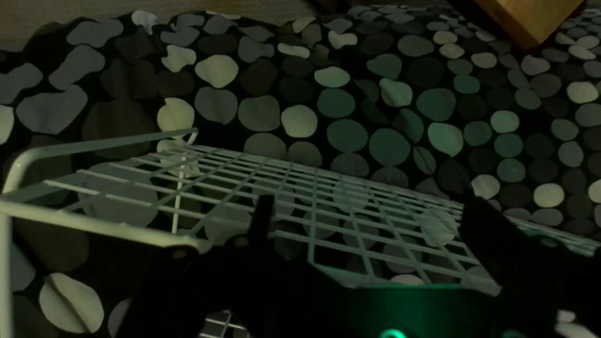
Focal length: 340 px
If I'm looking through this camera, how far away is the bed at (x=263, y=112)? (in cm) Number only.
41.2
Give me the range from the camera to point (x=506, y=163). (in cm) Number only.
38.8
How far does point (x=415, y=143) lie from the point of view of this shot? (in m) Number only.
0.395
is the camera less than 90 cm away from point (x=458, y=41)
yes
